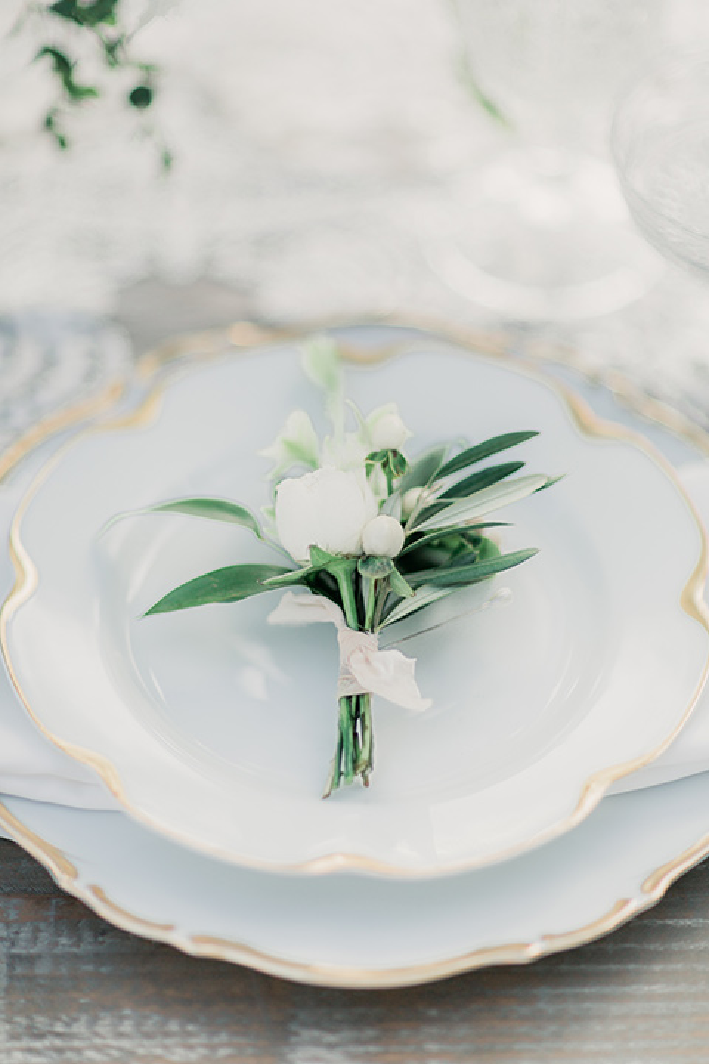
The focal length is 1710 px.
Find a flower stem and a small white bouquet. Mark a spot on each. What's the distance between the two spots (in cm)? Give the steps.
Flower stem: pixel (347, 593), depth ~ 48.1 cm
Small white bouquet: pixel (364, 543), depth ~ 48.2 cm
Offset across the image ~ 1.5 cm
Depth offset = 48.2 - 48.1 = 0.1 cm
Total distance = sqrt(offset across the image**2 + depth offset**2) = sqrt(1.5**2 + 0.1**2) = 1.5 cm
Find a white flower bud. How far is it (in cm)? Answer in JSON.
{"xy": [324, 512], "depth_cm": 47.5}
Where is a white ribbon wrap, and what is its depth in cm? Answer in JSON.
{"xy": [356, 652], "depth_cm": 46.8}
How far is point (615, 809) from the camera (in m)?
0.452
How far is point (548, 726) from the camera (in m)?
0.467
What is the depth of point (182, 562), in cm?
52.0
